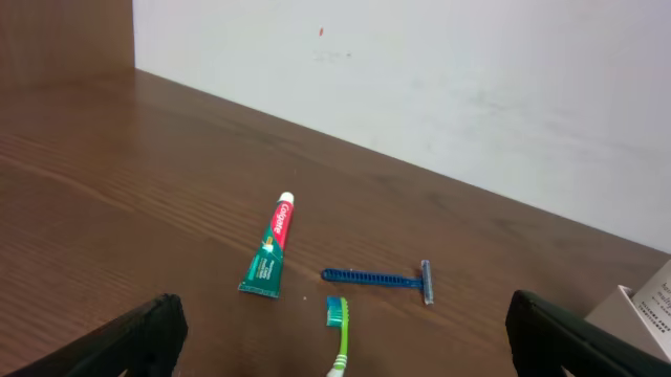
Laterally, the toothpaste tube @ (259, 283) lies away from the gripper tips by 7cm to the left.
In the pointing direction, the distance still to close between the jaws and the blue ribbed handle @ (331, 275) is 19cm.
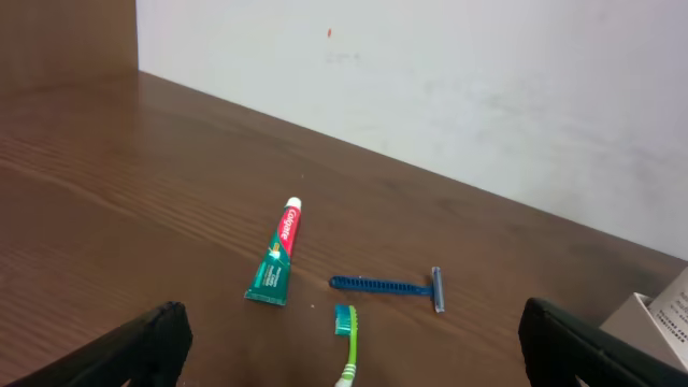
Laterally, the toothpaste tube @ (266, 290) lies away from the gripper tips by 7cm to the left.
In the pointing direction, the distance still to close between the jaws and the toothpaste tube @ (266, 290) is 16cm.
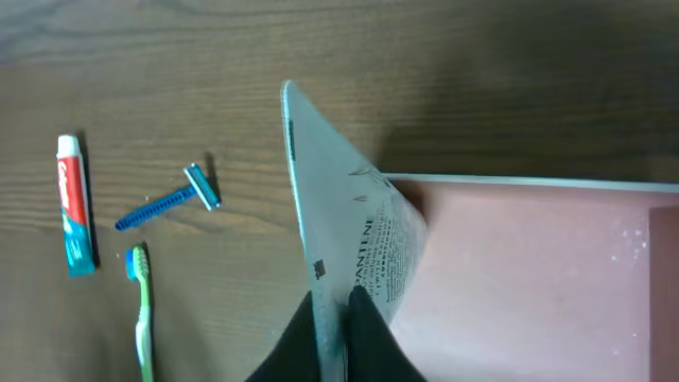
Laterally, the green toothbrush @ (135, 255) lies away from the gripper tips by 19cm to the left.
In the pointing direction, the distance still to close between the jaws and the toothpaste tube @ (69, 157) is 26cm.
